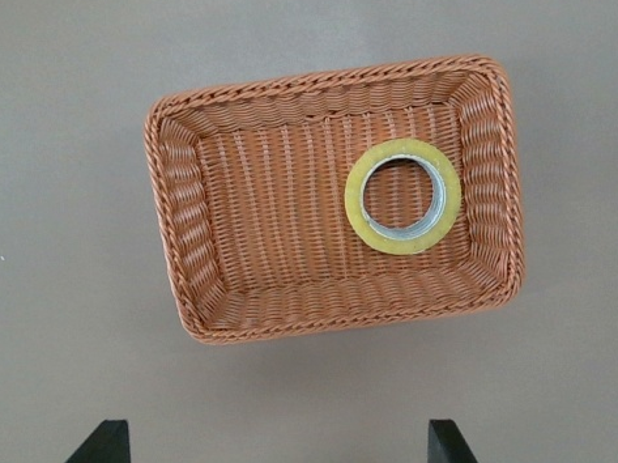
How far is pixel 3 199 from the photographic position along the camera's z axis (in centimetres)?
54.2

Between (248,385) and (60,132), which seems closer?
(60,132)

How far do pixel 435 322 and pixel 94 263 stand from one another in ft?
1.252

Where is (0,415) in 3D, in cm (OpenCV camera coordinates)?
(-35.6, 21.2, 57.8)

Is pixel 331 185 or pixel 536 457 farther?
pixel 536 457

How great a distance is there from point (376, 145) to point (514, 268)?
181 mm

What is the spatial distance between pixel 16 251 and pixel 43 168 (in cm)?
9.8

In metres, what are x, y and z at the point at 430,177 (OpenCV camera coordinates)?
(0.122, -0.054, 0.509)

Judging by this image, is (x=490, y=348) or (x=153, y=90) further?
(x=490, y=348)

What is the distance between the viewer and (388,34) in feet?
1.708

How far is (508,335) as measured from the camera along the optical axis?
566 mm

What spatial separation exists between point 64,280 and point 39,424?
17.6 cm

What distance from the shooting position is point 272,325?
0.506 meters

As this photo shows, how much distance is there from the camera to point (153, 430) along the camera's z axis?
1.905 feet

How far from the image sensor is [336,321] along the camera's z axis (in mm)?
500

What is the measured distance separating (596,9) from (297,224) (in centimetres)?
37.9

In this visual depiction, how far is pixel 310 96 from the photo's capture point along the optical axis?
0.482 metres

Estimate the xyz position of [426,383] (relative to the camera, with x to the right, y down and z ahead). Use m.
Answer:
(0.134, 0.174, 0.573)

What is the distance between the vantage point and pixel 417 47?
0.522m

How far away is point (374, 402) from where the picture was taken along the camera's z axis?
576mm

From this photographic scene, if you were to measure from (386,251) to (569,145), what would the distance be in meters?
0.234
